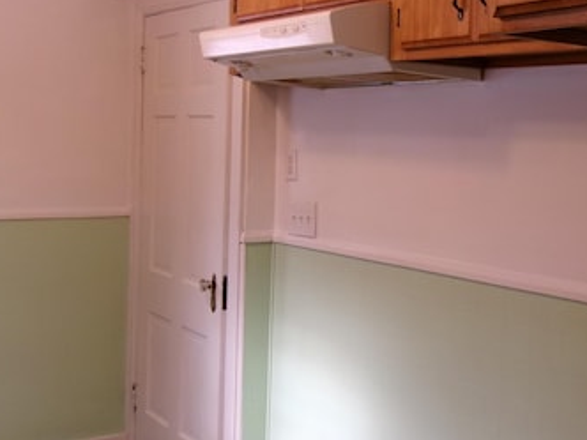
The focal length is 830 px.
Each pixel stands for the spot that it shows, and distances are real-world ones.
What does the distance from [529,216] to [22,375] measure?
2624mm

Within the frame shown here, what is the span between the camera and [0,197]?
3.79 meters

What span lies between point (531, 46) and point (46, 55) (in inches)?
103

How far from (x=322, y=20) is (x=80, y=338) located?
7.89ft

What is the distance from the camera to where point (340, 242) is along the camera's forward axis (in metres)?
2.92

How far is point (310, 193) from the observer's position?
3073 millimetres

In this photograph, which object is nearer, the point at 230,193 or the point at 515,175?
the point at 515,175

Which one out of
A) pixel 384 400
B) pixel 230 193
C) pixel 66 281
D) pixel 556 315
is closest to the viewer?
pixel 556 315

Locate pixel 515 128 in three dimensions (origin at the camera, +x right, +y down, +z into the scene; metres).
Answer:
(0.61, -0.25, 2.25)

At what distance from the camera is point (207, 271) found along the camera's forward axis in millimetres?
3503

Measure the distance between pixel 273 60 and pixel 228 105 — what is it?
813 millimetres

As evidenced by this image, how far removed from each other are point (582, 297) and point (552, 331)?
0.14 meters

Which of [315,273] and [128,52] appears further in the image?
[128,52]

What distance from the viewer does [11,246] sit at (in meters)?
3.83

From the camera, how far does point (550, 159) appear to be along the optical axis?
7.08 feet

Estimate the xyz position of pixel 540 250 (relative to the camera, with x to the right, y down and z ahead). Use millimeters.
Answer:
(658, 80, 2191)

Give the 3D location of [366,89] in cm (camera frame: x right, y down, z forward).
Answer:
(25, -44, 279)

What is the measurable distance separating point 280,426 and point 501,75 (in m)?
1.67

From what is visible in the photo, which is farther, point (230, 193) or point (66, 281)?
point (66, 281)

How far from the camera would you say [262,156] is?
321cm

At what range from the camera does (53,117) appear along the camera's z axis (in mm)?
3902

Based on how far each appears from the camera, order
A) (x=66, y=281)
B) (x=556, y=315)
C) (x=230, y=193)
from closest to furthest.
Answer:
(x=556, y=315), (x=230, y=193), (x=66, y=281)

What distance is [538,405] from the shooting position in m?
2.22
